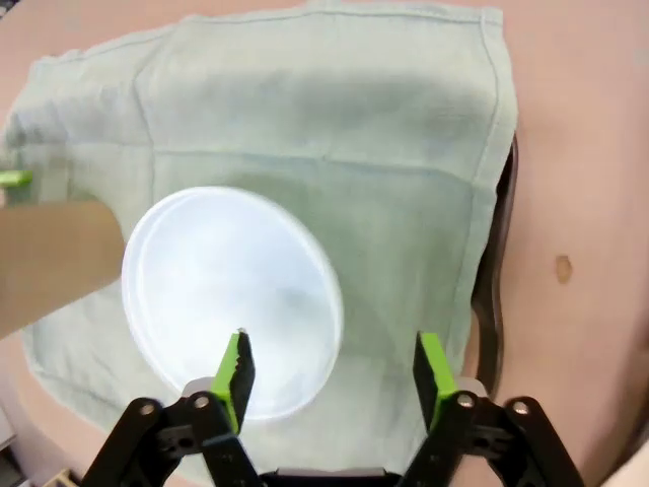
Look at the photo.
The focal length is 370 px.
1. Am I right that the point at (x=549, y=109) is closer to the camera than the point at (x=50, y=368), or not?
Yes.
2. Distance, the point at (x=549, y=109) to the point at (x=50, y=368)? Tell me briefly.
Approximately 462 millimeters.
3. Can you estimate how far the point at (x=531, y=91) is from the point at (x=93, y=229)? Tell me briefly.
Approximately 268 millimeters.
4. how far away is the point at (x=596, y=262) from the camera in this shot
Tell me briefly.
160 millimeters from the camera.
